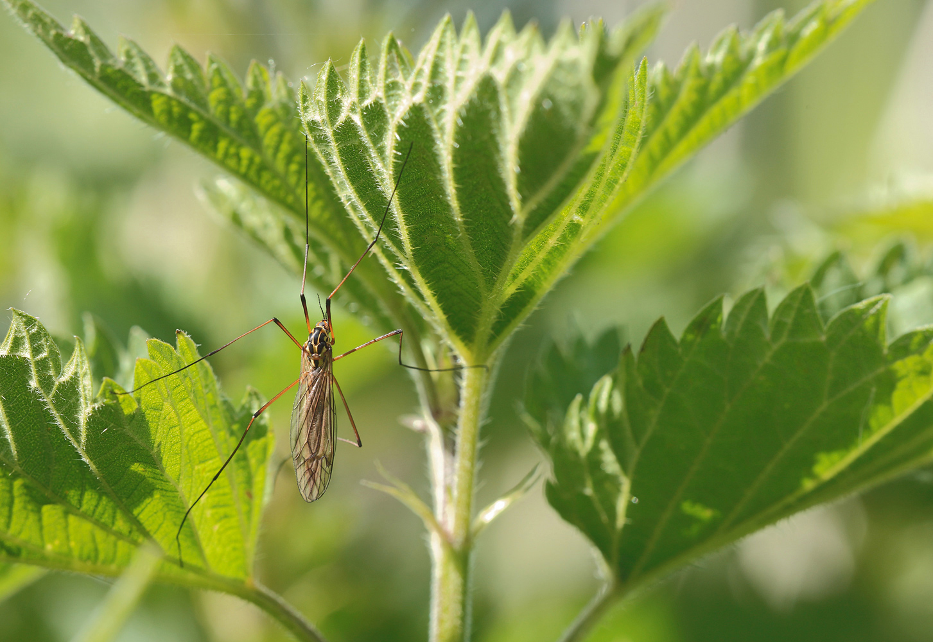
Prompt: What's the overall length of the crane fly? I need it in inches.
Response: 1.9 in

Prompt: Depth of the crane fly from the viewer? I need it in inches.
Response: 5.0 in

